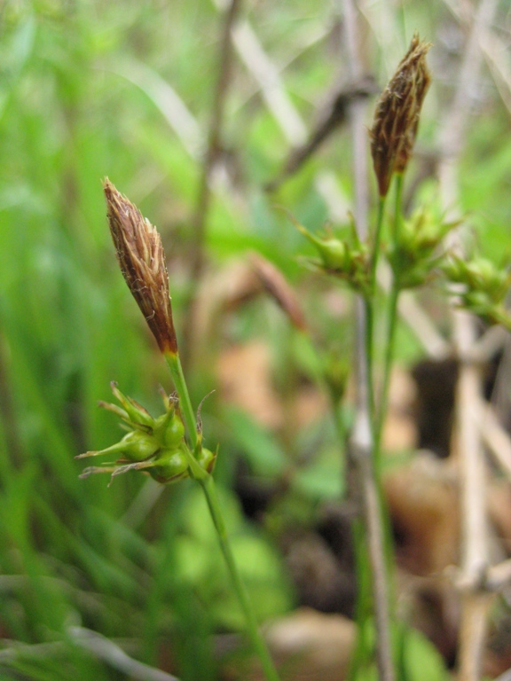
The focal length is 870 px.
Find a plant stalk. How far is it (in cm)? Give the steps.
Location: (390, 324)
Endpoints: (377, 463), (401, 173)
Size in the image = sqrt((401 - 377)^2 + (463 - 173)^2) = 291 px
Real size ≈ 2.2 cm
Depth = focal length * real size / size in the image = 870 * 2.2 / 291 = 6.6 cm
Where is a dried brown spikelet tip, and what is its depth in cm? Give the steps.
Location: (142, 265)
Endpoints: (106, 178), (174, 354)
Size in the image = sqrt((174 - 106)^2 + (354 - 178)^2) = 189 px
Real size ≈ 1.1 cm
Depth = focal length * real size / size in the image = 870 * 1.1 / 189 = 5.1 cm
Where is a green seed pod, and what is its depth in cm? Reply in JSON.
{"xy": [130, 447], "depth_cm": 5.3}
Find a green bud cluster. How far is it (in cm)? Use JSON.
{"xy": [151, 442], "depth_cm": 5.4}
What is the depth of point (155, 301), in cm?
5.2
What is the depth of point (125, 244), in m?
0.050
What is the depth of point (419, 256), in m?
0.065
